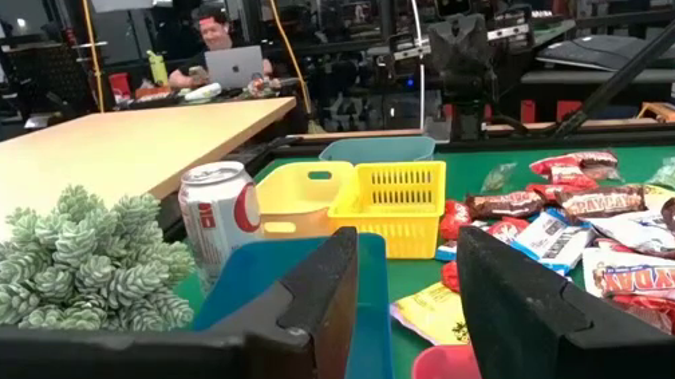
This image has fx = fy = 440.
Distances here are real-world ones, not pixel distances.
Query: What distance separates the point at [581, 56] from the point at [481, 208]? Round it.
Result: 73 centimetres
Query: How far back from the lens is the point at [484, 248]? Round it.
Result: 9 centimetres
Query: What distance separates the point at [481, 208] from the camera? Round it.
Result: 47 centimetres
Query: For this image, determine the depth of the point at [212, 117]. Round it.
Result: 119 centimetres
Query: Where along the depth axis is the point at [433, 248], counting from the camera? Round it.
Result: 42 centimetres
